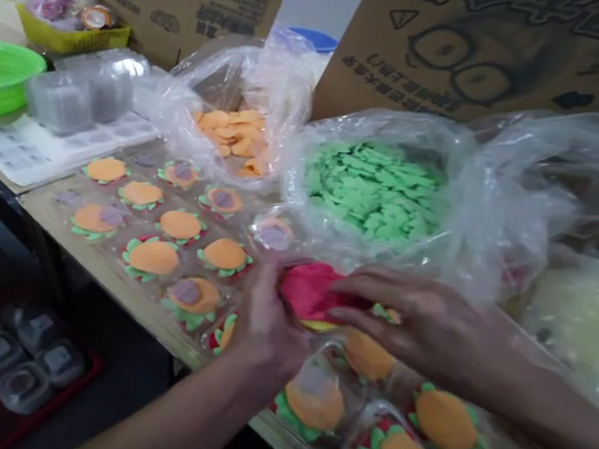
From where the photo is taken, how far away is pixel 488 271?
541 mm

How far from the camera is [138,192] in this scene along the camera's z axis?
0.47 m

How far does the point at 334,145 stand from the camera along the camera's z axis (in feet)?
2.25

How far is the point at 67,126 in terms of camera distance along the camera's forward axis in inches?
18.35

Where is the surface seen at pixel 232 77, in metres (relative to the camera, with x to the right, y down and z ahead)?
(-0.113, -0.358, 0.589)

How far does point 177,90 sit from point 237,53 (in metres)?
0.14

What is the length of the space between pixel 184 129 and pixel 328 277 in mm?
401

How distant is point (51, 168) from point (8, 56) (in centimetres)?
36.0

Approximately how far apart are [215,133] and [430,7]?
424 millimetres

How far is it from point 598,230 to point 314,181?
0.38 m

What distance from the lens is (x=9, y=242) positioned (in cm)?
93.8

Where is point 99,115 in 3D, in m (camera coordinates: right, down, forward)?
(-0.351, -0.253, 0.523)

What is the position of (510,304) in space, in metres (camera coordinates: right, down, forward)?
(0.285, 0.142, 0.659)

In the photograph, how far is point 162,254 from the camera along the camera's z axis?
1.371 ft

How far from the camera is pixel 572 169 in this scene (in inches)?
25.87

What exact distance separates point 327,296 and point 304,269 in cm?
3.3

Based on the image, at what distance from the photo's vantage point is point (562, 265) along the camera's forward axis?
64.8 centimetres

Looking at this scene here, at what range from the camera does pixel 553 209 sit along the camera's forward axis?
0.60 meters
